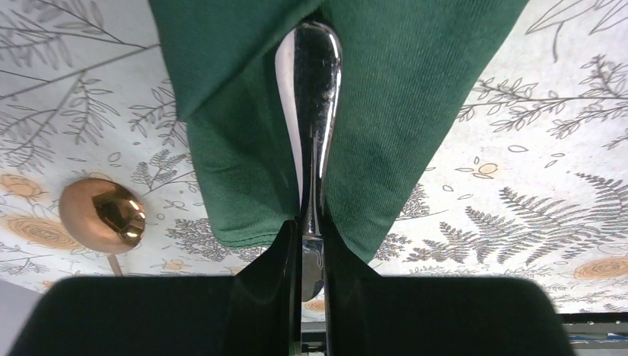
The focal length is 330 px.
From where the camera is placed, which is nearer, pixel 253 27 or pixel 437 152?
pixel 253 27

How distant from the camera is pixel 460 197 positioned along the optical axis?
155mm

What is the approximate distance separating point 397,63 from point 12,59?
0.119 m

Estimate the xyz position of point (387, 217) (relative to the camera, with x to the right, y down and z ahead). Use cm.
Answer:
(3.2, 1.7, 14.0)

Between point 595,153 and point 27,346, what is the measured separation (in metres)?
0.171

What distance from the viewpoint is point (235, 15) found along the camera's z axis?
8.1 centimetres

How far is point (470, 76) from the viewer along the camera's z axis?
0.093 meters

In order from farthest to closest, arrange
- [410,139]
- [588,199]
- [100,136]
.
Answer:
1. [588,199]
2. [100,136]
3. [410,139]

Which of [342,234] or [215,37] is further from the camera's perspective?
[342,234]

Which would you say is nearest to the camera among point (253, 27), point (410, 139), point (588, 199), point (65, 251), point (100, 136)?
point (253, 27)

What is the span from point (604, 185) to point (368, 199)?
4.31 inches

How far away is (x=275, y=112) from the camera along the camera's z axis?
3.93 inches

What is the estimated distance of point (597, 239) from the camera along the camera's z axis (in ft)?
0.604

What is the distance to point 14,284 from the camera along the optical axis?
28.7 cm

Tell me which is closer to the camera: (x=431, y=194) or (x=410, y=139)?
(x=410, y=139)

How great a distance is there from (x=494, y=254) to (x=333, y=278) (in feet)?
0.552

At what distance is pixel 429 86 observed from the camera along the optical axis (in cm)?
9.2

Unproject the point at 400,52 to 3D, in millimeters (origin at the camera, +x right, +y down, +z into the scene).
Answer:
(23, -33, 85)

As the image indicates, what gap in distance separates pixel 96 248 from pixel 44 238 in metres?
0.063

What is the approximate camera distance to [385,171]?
0.388ft

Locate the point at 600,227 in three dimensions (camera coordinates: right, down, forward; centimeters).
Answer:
(15.5, 2.7, 17.3)

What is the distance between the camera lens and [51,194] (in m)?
0.167

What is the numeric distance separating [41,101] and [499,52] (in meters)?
0.154
